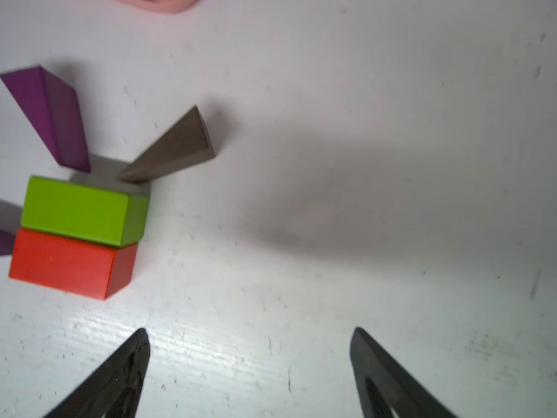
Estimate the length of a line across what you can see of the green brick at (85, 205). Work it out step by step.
True size ≈ 2.9 cm
Opposite edges: (80, 238), (89, 187)
Size in pixels = sqrt((89 - 80)^2 + (238 - 187)^2) = 52 px
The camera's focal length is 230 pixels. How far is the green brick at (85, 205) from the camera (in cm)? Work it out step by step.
Depth = focal length * true size / size in pixels = 230 * 2.9 / 52 = 12.8 cm
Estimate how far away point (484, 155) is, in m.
0.173
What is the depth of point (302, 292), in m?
0.170
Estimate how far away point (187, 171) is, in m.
0.170
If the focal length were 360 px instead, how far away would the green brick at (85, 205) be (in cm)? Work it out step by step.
Depth = focal length * true size / size in pixels = 360 * 2.9 / 52 = 20.1 cm
